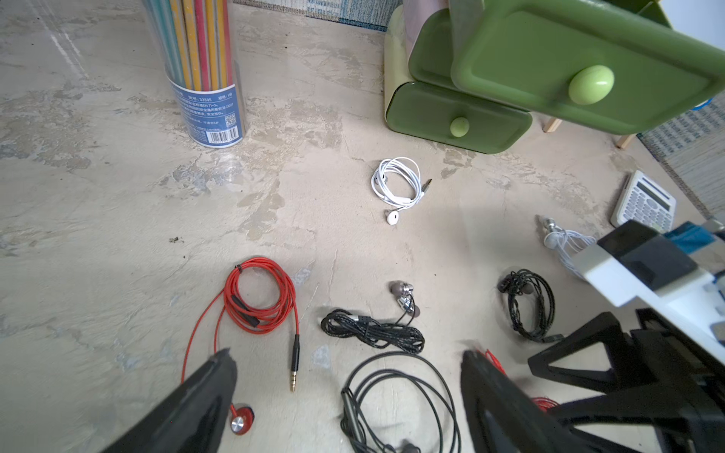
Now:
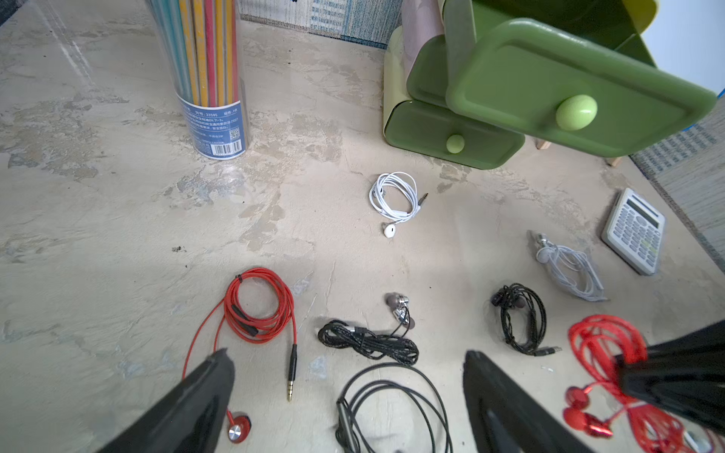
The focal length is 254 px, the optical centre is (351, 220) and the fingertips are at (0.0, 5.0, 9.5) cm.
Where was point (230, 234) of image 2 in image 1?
[228, 224]
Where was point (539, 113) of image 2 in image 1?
[550, 87]
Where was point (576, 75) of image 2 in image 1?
[591, 43]
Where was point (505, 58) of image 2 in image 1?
[516, 25]
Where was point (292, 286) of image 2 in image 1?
[293, 275]
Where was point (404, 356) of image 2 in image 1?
[410, 344]
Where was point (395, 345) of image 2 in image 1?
[400, 334]
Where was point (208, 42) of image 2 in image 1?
[198, 19]
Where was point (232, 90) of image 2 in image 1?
[226, 73]
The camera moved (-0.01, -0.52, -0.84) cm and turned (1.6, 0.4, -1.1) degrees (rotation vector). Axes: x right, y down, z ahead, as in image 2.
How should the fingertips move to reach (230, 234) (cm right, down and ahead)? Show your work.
In image 1: (228, 224)
Lens distortion: small
Corrected for the turn = (228, 224) rotated by (-1.6, -0.4, 1.1) degrees = (226, 229)
Disparity in y = 229 - 234 = -5 px, too small to triangulate
Estimated depth: about 26.0 cm
Right of the camera = (x - centre x) * depth / focal length = (230 - 351) * 26.0 / 254 = -12.4 cm
Down from the camera = (y - centre y) * depth / focal length = (234 - 220) * 26.0 / 254 = 1.4 cm
From the fingertips = (right, down, depth) - fingertips = (-12.4, 1.4, 26.0) - (0.0, 5.0, 9.5) = (-12.4, -3.6, 16.5) cm
Would closing now pinch that exact spot? no
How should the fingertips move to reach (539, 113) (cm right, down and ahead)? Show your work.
In image 1: (550, 87)
Lens distortion: small, but non-square pixels can throw off triangulation
Estimated depth: about 20.6 cm
Right of the camera: about 15.3 cm
Down from the camera: about -8.2 cm
From the fingertips = (right, down, depth) - fingertips = (15.3, -8.2, 20.6) - (0.0, 5.0, 9.5) = (15.3, -13.2, 11.1) cm
Would closing now pinch that exact spot? no
